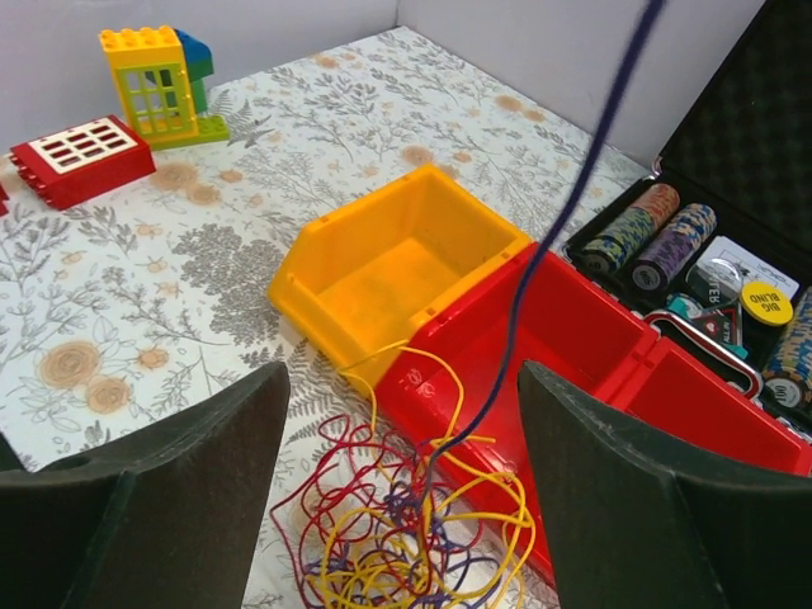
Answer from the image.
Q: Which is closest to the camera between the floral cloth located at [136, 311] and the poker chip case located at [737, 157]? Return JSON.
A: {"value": "floral cloth"}
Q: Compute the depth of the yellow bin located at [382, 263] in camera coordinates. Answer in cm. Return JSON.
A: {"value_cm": 46.6}
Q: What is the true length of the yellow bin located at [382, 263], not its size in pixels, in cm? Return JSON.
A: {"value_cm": 18.3}
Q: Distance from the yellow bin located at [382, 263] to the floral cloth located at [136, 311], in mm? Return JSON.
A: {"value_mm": 211}
